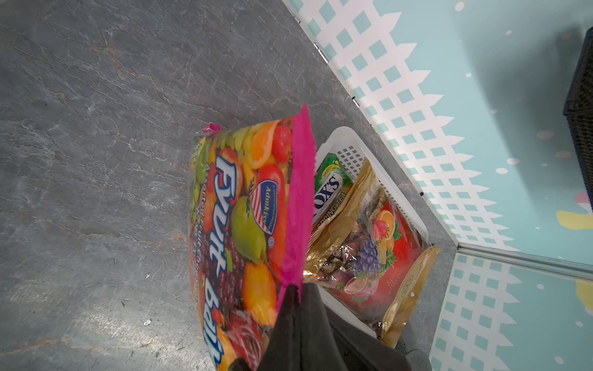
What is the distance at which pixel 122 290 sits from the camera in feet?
0.910

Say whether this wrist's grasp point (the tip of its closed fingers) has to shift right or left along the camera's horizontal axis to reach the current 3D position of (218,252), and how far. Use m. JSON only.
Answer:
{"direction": "left", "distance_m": 0.062}

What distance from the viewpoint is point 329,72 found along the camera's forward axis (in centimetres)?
48.2

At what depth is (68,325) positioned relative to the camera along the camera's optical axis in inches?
9.88

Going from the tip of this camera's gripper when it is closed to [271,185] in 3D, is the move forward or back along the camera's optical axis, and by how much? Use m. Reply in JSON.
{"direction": "forward", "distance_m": 0.019}

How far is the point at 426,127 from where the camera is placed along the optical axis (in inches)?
20.53

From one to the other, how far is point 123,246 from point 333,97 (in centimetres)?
46.1

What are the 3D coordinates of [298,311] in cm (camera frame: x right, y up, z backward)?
(0.0, -4.6, -7.8)

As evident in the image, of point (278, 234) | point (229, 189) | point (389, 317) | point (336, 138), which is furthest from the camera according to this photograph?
point (389, 317)

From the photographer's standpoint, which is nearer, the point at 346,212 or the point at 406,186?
the point at 346,212

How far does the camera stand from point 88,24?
273mm

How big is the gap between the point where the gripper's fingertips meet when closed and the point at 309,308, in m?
0.020

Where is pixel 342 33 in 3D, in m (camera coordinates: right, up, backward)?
(0.093, 0.300, -0.455)

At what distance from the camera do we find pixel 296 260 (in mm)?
97

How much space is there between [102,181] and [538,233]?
997 mm

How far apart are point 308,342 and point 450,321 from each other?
3.101 ft

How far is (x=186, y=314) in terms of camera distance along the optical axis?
1.030 ft

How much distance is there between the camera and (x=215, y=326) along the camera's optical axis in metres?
0.159

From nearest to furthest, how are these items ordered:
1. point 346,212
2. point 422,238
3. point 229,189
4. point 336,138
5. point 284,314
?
point 284,314 → point 229,189 → point 346,212 → point 336,138 → point 422,238

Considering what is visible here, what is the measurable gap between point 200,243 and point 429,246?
1.407ft

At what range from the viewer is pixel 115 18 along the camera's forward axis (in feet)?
0.944

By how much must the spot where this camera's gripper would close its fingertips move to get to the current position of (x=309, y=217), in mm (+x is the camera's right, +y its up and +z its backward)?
(4, 34, -3)

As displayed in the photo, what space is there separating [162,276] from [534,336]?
0.939 m

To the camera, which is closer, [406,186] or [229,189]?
[229,189]

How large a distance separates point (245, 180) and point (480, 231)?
2.909ft

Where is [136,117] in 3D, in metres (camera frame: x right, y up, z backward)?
(-0.232, 0.083, -0.295)

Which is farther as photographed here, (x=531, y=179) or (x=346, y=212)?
(x=531, y=179)
